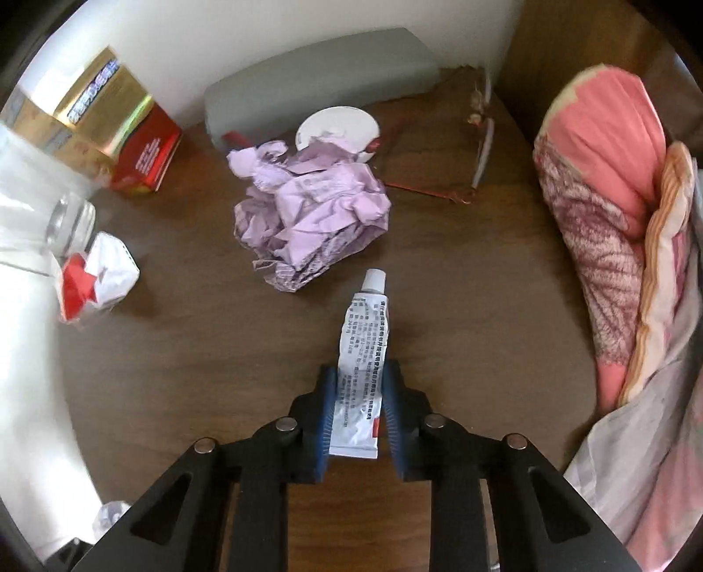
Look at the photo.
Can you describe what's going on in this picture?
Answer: A black two-fingered gripper is positioned around a small item on a brown wood-look surface. Crumpled paper, a long grey case and a gold and red box sit further back, with folded fabric along the right side and clear plastic or glass items on the left.
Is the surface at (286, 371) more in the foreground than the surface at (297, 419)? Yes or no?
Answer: No.
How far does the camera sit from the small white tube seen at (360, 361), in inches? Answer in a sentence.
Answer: The small white tube seen at (360, 361) appears at a camera distance of 4.7 inches.
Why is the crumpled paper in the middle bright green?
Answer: It isn't green; the crumpled paper is a pale pinkish purple.
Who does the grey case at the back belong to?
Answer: The photo gives no sign of who owns the grey case, so I can't tell.
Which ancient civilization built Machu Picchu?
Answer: Machu Picchu was built by the Inca in the 15th century.
